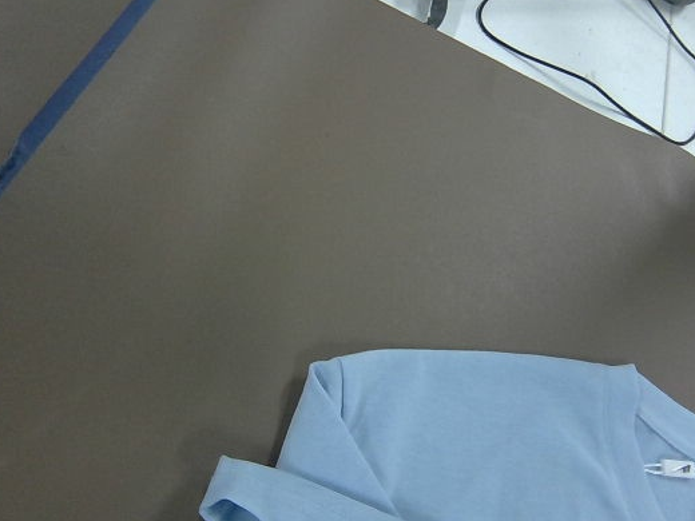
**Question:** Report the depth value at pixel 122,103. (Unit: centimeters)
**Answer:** It's roughly 30.2 centimeters from the lens.

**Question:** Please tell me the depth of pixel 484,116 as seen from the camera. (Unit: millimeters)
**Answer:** Approximately 375 millimeters.

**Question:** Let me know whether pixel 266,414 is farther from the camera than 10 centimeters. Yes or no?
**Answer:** Yes.

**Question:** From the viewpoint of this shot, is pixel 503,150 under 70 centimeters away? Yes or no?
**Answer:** Yes.

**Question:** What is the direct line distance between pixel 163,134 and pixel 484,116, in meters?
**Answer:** 0.189 meters or so.

